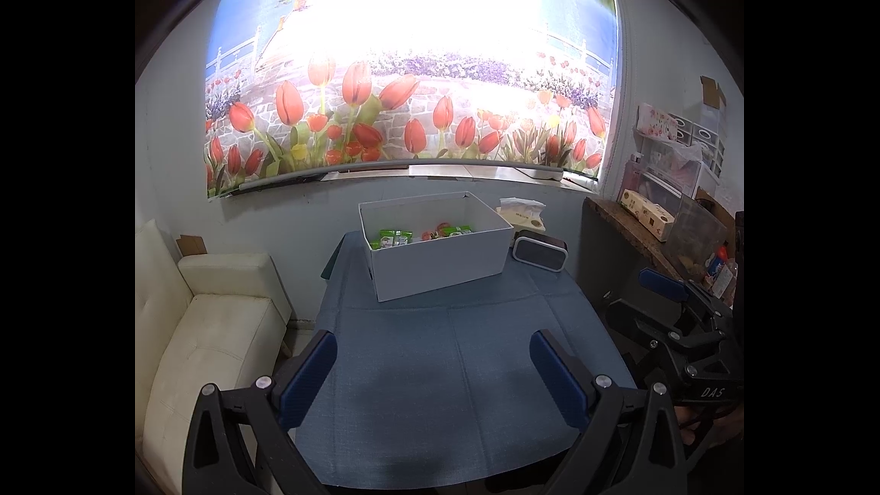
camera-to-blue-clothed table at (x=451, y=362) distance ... 13.6 in
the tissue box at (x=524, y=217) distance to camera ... 22.9 in
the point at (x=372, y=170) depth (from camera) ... 27.3 in
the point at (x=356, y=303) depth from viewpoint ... 16.9 in
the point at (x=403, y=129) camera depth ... 21.9 in
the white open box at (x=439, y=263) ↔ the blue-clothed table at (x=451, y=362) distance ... 7.1 in
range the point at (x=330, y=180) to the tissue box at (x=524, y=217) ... 22.6 in
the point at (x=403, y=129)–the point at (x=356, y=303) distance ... 18.2 in
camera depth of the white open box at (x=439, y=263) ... 17.1 in
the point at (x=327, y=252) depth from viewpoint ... 30.7 in
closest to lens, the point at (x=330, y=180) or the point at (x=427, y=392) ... the point at (x=427, y=392)
